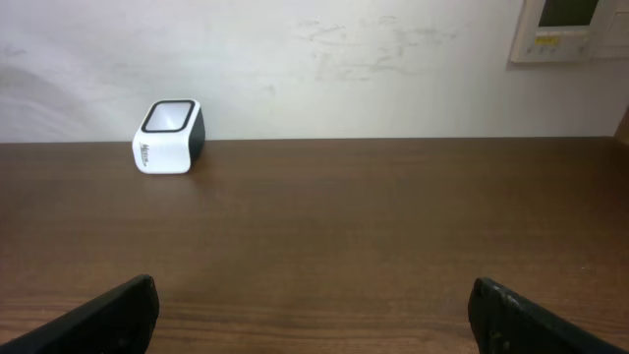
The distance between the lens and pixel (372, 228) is 38.8 centimetres.
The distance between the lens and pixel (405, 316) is 28.1 centimetres.
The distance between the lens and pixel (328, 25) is 53.8 centimetres.
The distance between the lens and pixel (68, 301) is 30.2 centimetres.
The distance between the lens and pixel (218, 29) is 54.4 centimetres.
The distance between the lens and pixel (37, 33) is 55.2 centimetres.
